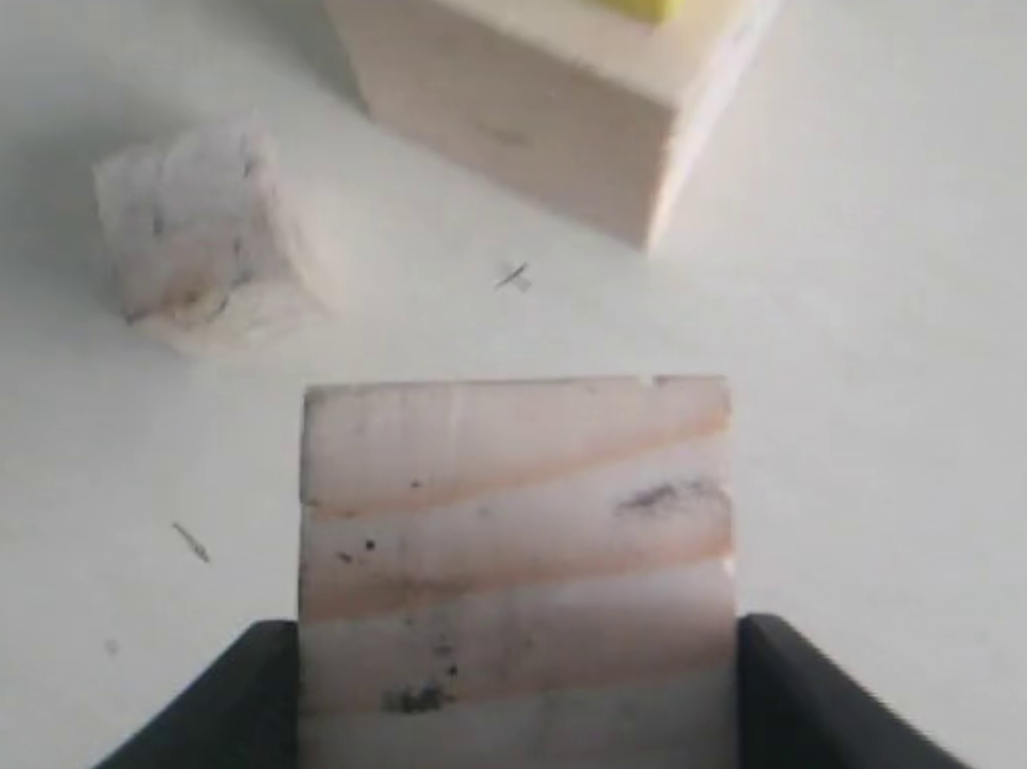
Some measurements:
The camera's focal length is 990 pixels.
If this picture were projected onto a translucent screen, which side would the smallest cube @ (196, 224) be on for someone watching from behind it: right or left?
A: right B: left
A
Measuring each object's horizontal distance from the right edge of the image, which is closer, the yellow cube @ (639, 3) or the smallest cube @ (196, 224)?
A: the smallest cube B: the yellow cube
B
Discarding the one that sits higher in the picture, which of the yellow cube @ (639, 3) or the smallest cube @ (196, 224) is kept?
A: the smallest cube B: the yellow cube
A
